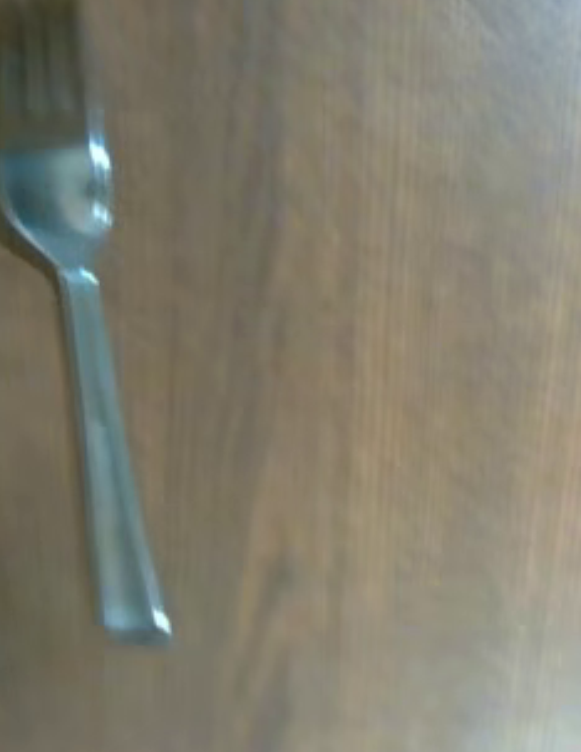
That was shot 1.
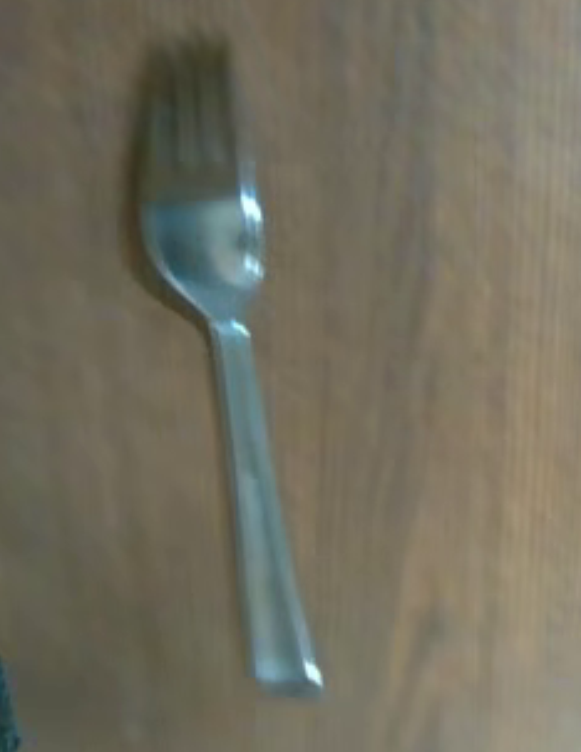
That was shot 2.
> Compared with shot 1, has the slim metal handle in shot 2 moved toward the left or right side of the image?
right
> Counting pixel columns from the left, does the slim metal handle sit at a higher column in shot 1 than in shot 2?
no
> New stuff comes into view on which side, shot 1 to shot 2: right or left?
left
